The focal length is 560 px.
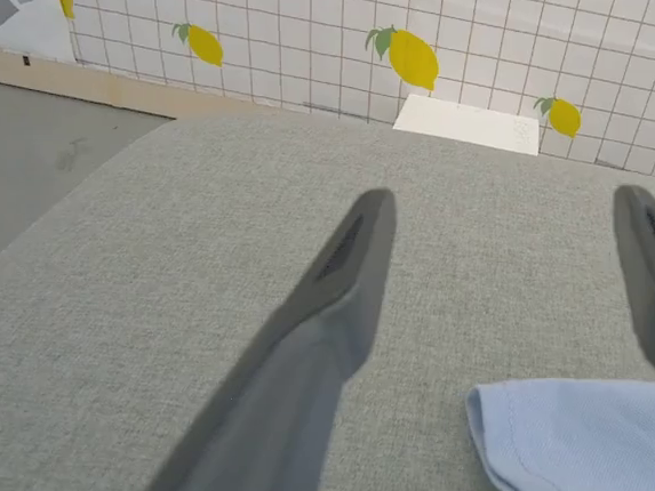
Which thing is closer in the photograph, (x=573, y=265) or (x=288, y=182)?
(x=573, y=265)

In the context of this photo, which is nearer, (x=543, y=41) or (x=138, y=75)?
(x=543, y=41)

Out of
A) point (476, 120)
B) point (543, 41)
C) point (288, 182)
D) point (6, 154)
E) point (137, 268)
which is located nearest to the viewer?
point (137, 268)

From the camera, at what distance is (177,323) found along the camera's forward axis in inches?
10.26

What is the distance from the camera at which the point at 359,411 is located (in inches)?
8.78

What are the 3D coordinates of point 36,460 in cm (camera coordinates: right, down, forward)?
(-9.0, 6.8, 21.7)

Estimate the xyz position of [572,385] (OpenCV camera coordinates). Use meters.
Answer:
(0.092, 0.055, 0.210)

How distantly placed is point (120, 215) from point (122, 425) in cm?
13.0

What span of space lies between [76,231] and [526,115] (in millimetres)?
668

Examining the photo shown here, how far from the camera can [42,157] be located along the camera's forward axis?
95.0 centimetres

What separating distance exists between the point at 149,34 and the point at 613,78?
705 mm

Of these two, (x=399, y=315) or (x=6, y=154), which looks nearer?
(x=399, y=315)

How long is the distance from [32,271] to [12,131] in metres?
0.81

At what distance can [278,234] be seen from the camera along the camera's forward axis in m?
0.30

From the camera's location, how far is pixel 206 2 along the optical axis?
0.86 meters

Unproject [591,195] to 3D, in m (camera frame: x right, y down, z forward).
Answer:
(0.159, -0.029, 0.324)

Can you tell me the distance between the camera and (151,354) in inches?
9.78

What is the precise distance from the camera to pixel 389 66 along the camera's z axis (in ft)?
2.73

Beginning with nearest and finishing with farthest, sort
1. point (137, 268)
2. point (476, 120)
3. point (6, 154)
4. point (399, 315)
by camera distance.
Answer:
point (399, 315), point (137, 268), point (476, 120), point (6, 154)

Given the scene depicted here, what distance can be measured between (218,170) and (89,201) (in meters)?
0.07

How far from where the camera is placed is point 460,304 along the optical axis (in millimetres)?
259

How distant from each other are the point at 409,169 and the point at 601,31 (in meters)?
0.53

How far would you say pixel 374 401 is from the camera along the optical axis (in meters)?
0.23
